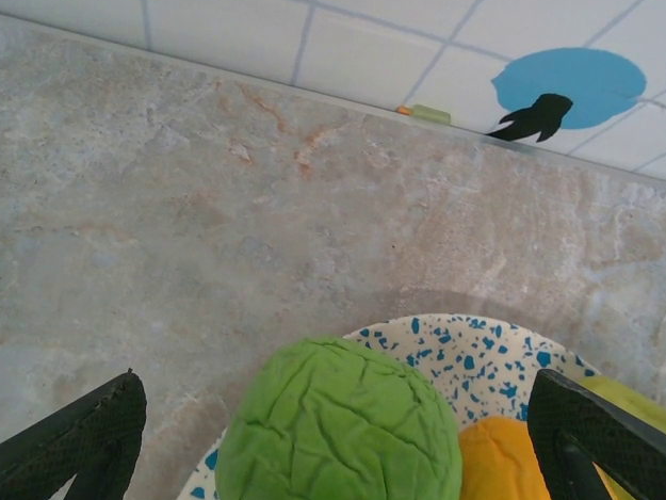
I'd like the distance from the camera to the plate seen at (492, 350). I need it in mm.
The depth is 192 mm.
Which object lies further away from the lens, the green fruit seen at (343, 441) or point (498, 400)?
I think point (498, 400).
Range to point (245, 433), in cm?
Around 10.9 cm.
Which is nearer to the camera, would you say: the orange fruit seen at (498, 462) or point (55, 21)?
The orange fruit seen at (498, 462), I think.
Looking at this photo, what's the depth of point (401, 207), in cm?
Depth: 21.5 cm.
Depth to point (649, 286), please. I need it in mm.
It's roughly 248 mm from the lens.
